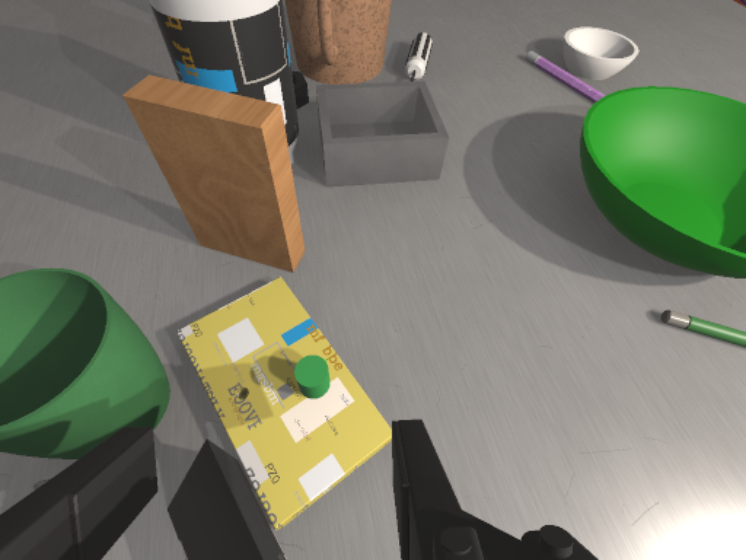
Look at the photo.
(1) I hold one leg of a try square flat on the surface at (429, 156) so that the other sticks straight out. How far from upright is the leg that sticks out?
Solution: 90°
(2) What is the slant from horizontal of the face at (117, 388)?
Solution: 88°
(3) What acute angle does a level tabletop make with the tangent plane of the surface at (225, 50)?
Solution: 90°
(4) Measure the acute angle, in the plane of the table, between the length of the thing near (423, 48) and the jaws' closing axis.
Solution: 77°
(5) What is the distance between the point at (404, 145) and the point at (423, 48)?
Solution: 0.17 metres
